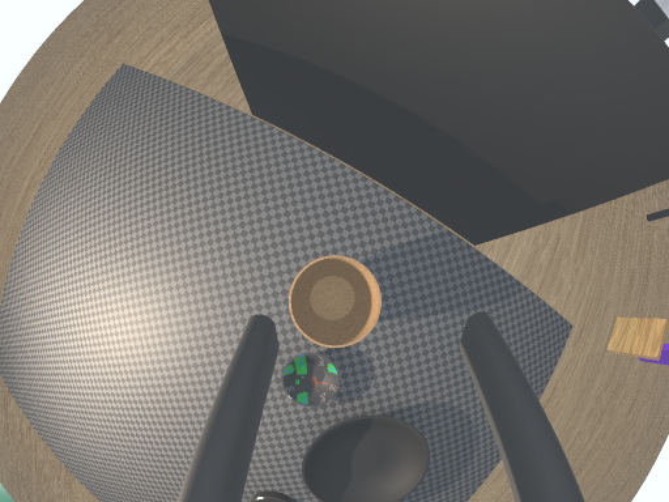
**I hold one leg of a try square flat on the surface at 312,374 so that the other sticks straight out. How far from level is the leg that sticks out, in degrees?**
around 90°

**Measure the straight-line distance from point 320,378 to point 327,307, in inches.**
around 4in

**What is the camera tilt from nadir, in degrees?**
around 8°

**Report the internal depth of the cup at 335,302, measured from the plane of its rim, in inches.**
around 4in

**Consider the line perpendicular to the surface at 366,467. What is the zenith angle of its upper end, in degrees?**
around 1°

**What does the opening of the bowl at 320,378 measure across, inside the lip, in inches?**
around 3in

